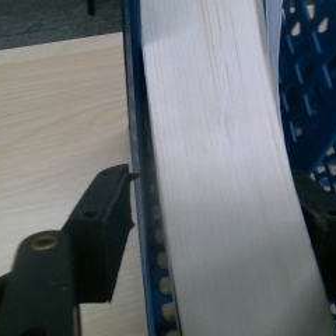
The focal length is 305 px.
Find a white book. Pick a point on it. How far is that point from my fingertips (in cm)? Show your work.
Where the fingertips would meet: at (195, 188), depth ≈ 11.4 cm
White book: at (223, 174), depth ≈ 8.0 cm
Ahead = object depth − fingertip depth = 8.0 − 11.4 = -3.4 cm
Right of the fingertips ≈ 0.4 cm
Down from the fingertips ≈ -0.6 cm
Distance = √(ahead² + right² + down²) = √((-3.4)² + 0.4² + (-0.6)²) = 3.5 cm
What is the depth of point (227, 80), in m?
0.086
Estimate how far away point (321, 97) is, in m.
0.140
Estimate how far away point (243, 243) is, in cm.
7.6
